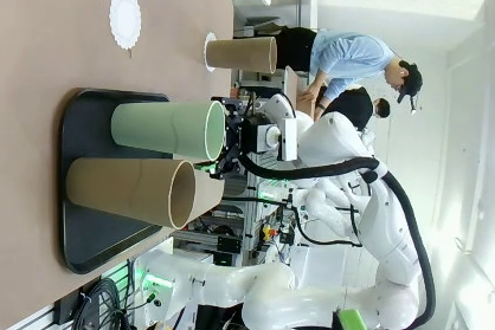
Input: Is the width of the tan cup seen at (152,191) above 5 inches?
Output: No
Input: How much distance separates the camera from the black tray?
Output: Estimated at 25.2 inches.
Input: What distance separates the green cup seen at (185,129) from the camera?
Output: Around 23.0 inches.
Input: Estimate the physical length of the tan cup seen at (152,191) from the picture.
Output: Around 6.7 inches, longest side.
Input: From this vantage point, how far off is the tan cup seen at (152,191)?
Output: Close to 19.6 inches.
